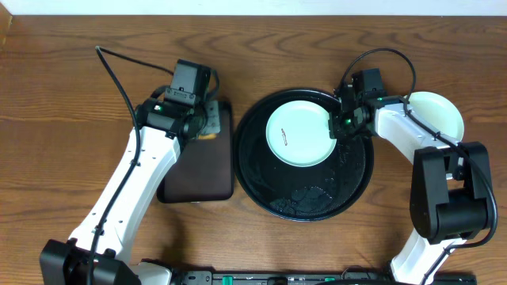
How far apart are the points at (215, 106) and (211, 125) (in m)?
0.038
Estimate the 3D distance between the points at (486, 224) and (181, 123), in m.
0.439
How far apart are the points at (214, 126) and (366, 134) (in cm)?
38.3
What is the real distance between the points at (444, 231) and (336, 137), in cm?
39.1
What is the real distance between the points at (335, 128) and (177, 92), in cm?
41.9
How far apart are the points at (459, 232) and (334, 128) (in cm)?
39.7
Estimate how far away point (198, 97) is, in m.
0.596
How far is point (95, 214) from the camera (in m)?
0.432
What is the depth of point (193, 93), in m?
0.586
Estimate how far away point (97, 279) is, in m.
0.393
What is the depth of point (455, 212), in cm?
48.1
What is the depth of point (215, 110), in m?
0.695
